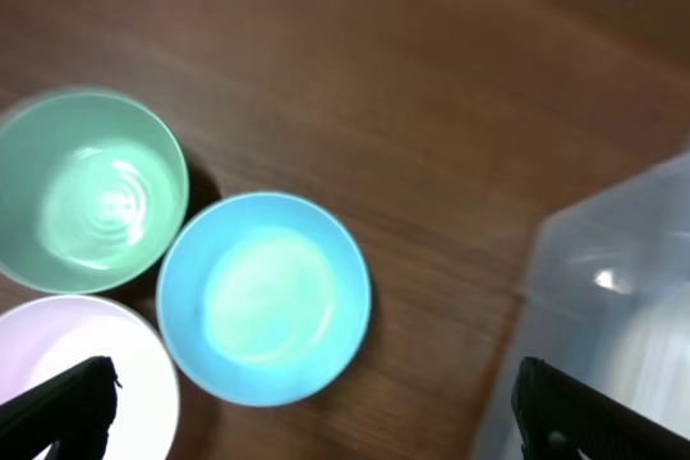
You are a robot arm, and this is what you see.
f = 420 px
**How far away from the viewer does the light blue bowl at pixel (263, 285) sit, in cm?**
28.1

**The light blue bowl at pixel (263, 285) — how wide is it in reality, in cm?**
12.1

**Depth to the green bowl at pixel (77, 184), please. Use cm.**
28.0

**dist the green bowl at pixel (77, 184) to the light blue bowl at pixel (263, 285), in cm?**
14.4

